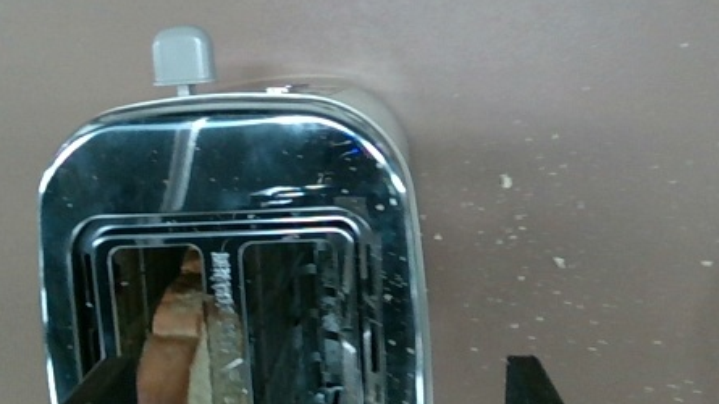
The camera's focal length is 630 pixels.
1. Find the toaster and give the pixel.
(x=227, y=162)
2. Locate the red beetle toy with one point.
no red beetle toy in view
